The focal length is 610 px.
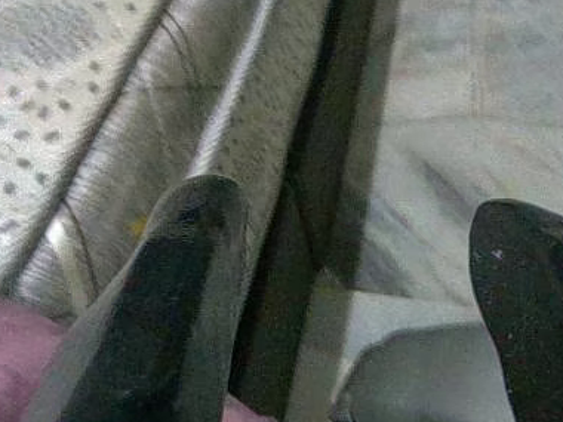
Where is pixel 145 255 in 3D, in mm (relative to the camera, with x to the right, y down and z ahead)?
(-16, 5, 75)

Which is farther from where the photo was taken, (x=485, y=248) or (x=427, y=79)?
(x=427, y=79)

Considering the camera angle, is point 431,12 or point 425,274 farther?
point 431,12

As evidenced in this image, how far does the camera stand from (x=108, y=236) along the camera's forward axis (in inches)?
12.71

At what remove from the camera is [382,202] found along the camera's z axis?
811 mm

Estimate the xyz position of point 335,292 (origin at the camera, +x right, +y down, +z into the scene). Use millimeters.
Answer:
(66, 98, 734)

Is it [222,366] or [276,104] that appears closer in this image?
[222,366]

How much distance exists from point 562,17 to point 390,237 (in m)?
0.497

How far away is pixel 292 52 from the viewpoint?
58.8 cm

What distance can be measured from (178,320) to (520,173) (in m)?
0.801

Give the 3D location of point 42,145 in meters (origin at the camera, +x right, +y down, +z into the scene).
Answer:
(-0.130, -0.036, 0.335)

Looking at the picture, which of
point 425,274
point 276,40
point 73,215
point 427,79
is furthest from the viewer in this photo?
point 427,79

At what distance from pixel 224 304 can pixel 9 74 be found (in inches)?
14.00

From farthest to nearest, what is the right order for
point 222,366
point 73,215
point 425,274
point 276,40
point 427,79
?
point 427,79 → point 425,274 → point 276,40 → point 73,215 → point 222,366

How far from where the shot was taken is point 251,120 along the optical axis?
1.571 ft

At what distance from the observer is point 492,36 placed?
940 millimetres

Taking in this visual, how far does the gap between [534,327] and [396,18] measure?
1.008m

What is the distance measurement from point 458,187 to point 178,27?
0.512 meters

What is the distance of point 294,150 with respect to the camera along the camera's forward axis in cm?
60.4

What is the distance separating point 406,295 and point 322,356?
0.423 feet

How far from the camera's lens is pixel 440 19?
3.243ft

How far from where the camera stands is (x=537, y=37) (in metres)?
0.919

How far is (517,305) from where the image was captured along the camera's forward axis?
86mm
